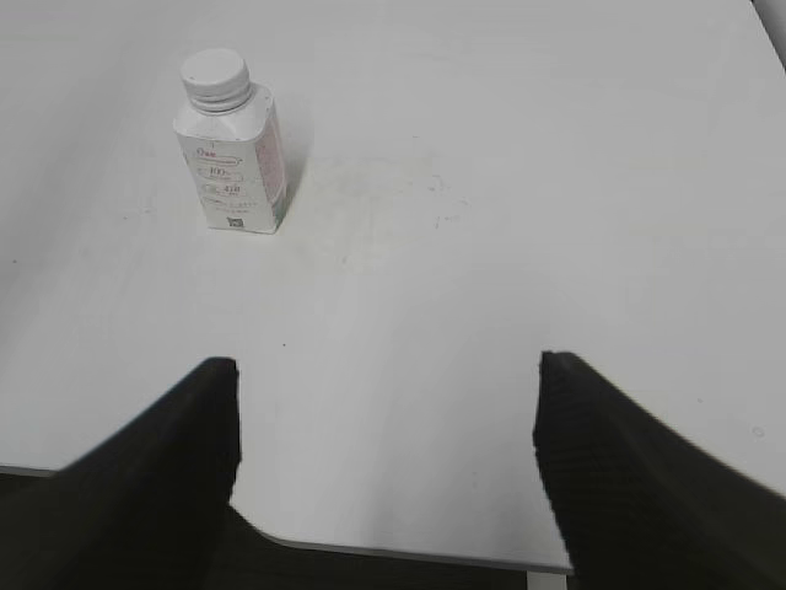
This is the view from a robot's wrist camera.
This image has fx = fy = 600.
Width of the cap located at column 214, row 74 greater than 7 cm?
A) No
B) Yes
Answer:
A
